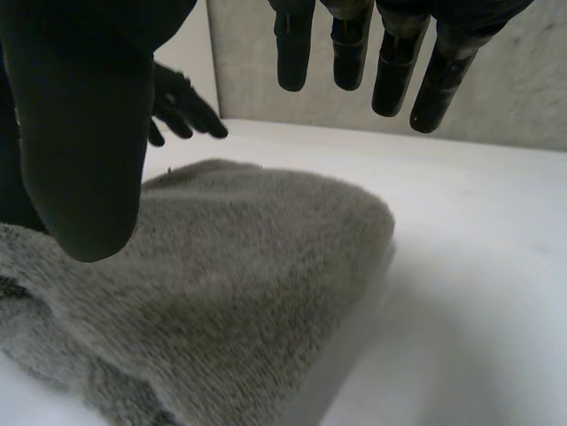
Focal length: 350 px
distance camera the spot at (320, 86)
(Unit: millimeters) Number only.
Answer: 738
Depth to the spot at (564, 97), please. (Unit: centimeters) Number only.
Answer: 48.7
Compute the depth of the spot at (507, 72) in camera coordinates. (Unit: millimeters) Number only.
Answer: 521
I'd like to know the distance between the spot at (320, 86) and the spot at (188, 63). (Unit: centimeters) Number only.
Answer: 33.9
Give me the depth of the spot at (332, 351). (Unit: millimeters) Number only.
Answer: 197
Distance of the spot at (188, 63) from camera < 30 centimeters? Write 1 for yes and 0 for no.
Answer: 0
